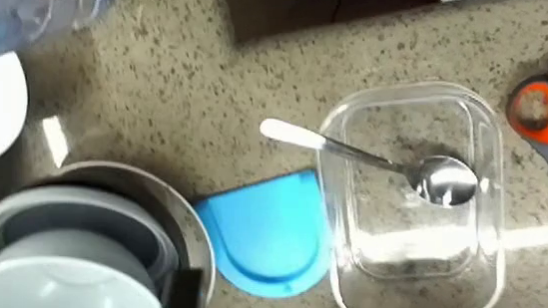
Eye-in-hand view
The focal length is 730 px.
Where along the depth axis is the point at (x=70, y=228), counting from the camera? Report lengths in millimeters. 535 mm
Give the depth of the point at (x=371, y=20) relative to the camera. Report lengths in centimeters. 54.2 cm
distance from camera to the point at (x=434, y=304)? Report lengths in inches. 23.9 in
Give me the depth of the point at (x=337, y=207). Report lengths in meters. 0.586 m
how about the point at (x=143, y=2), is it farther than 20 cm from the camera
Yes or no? yes
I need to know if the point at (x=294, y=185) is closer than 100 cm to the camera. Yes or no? yes
